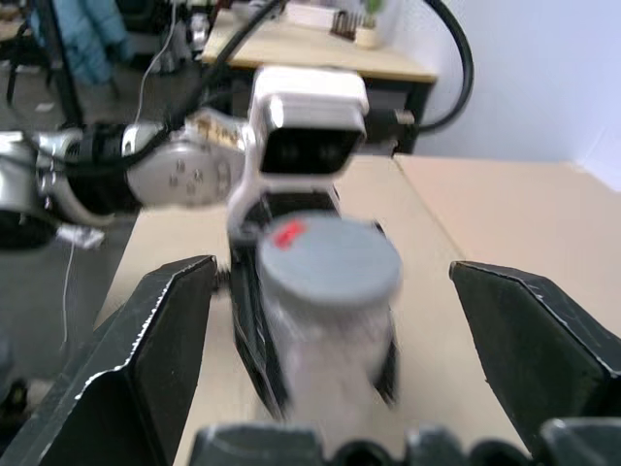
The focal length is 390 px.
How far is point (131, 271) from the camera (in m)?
0.370
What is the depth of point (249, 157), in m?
0.174
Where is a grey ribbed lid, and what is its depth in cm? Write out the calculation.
Pixel: (326, 261)
Edge pixels: (258, 255), (400, 267)
Span in the image = √((400 − 258)² + (267 − 255)²) = 143 px
Real span ≈ 4.3 cm
Depth = focal length × real span ÷ span in the image = 390 × 4.3 ÷ 143 = 11.7 cm
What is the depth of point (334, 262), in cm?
11.6
